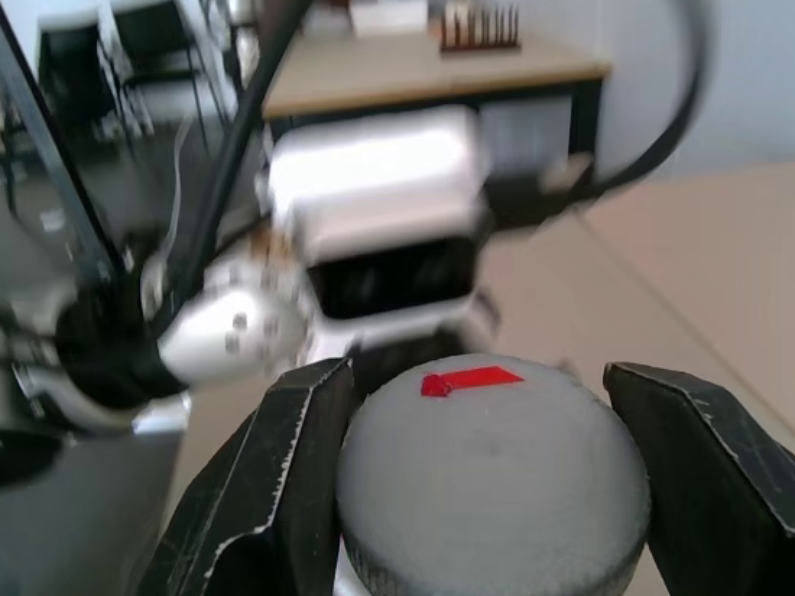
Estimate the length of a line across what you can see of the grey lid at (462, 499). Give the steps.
Physical span ≈ 4.3 cm
Edges: (340, 510), (646, 484)
Apparent span = √((646 - 340)² + (510 - 484)²) = 307 px
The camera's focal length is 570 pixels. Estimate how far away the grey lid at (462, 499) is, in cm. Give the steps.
Depth = focal length · physical span / apparent span = 570 · 4.3 / 307 = 8.0 cm
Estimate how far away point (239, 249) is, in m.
0.233
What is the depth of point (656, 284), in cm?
51.7
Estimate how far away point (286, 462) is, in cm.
6.5
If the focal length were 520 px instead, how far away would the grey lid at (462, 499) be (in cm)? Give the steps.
Depth = focal length · physical span / apparent span = 520 · 4.3 / 307 = 7.3 cm
